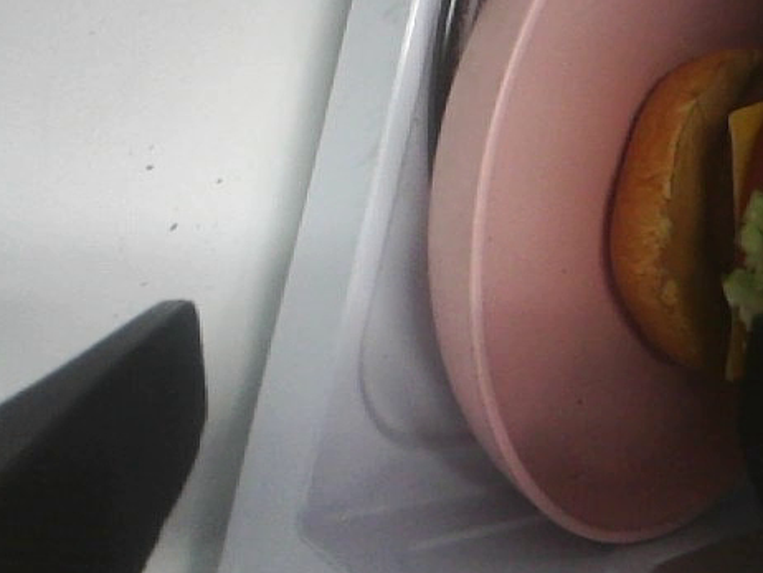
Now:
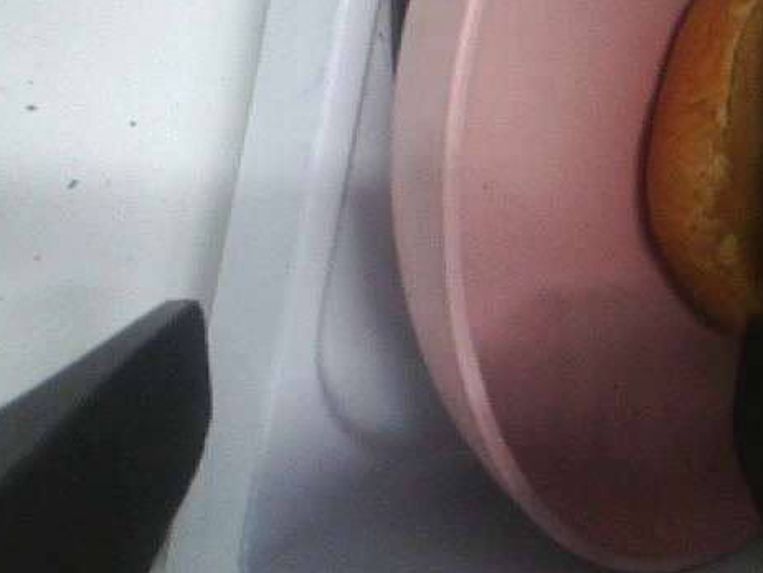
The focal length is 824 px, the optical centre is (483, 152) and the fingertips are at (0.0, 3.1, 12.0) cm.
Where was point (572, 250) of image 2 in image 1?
[555, 290]
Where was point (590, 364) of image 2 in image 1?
[563, 379]
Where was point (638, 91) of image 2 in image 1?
[606, 167]
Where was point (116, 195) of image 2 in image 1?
[203, 237]
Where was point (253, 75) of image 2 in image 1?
[315, 148]
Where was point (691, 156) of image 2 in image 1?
[643, 218]
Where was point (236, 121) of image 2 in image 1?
[298, 184]
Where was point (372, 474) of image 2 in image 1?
[402, 463]
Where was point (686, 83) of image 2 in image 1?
[641, 162]
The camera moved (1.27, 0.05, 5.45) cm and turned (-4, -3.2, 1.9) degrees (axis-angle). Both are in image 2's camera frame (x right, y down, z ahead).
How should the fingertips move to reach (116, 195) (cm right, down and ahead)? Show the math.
Match in image 1: (203, 237)
Lens distortion: small
With the camera's turn undone = (203, 237) rotated by (4, 3.2, -1.9) degrees = (257, 186)
Shift in x = 257 - 116 = 141 px
Pixels from centre = 257 - 483 = -226 px
Depth = (focal length · move right - pixels from centre · move ahead) / shift = (824 · 1.27 - (-226) · 5.45) / 141 = (1046.48 - (-1231.7)) / 141 = 2278.18 / 141 = 16.2 cm
Right of the camera = (x - centre x) · depth / focal length = (116 - 483) · 16.2 / 824 = -7.2 cm
Down from the camera = (y - centre y) · depth / focal length = (195 - 152) · 16.2 / 824 = 0.8 cm
From the fingertips = (right, down, depth) - fingertips = (-7.2, 0.8, 16.2) - (0.0, 3.1, 12.0) = (-7.2, -2.3, 4.2) cm
Would the fingertips close on that exact spot? no
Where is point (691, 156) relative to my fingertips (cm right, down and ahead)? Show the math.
Match in image 1: (643, 218)
Lens distortion: small
With the camera's turn undone = (643, 218) rotated by (4, 3.2, -1.9) degrees = (692, 155)
Shift in x = 692 - 691 = 1 px, too small to triangulate
Depth by eye ≈ 19.4 cm
Right of the camera = (x - centre x) · depth / focal length = (691 - 483) · 19.4 / 824 = 4.9 cm
Down from the camera = (y - centre y) · depth / focal length = (156 - 152) · 19.4 / 824 = 0.1 cm
From the fingertips = (right, down, depth) - fingertips = (4.9, 0.1, 19.4) - (0.0, 3.1, 12.0) = (4.9, -3.0, 7.4) cm
Would the fingertips close on that exact spot? no
